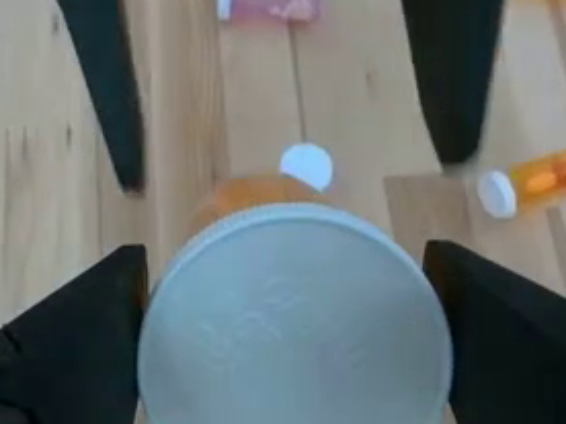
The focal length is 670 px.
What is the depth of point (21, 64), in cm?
41.5
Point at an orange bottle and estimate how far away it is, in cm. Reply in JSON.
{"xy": [540, 181], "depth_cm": 37.4}
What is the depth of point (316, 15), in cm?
42.4
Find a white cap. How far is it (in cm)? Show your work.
Position in the image: (495, 191)
Edges: (486, 173), (509, 219)
Size in the image = √((509 - 486)² + (219 - 173)²) = 51 px
Real size ≈ 2.8 cm
Distance from the camera = focal length · real size / size in the image = 670 · 2.8 / 51 = 36.8 cm
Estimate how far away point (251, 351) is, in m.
0.094
